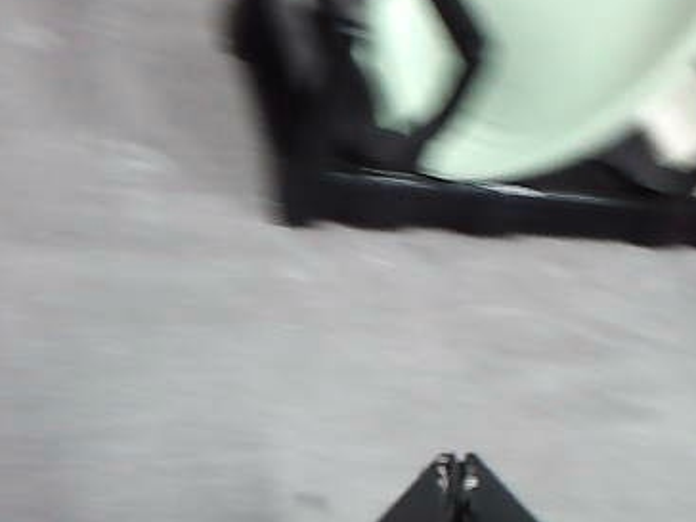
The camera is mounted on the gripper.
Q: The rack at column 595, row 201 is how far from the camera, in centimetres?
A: 35.9 centimetres
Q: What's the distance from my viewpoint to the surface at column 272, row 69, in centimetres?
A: 31.7 centimetres
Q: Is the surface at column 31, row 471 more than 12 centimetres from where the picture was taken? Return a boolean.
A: true
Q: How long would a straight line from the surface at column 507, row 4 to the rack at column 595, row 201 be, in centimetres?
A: 8.8 centimetres
